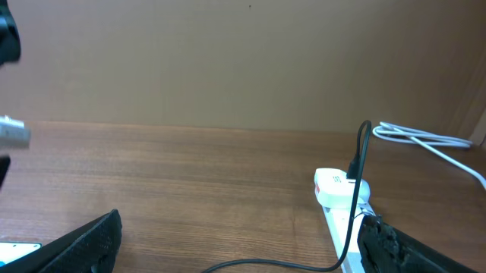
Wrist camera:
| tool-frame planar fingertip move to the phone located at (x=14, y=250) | left 0.27 m, down 0.18 m |
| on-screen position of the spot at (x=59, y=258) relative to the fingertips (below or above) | below |
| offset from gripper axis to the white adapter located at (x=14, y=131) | left 0.25 m, down 0.04 m |
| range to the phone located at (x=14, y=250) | 0.29 m |
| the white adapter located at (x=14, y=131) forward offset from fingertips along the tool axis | 0.17 m |
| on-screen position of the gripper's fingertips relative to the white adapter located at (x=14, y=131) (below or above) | below |
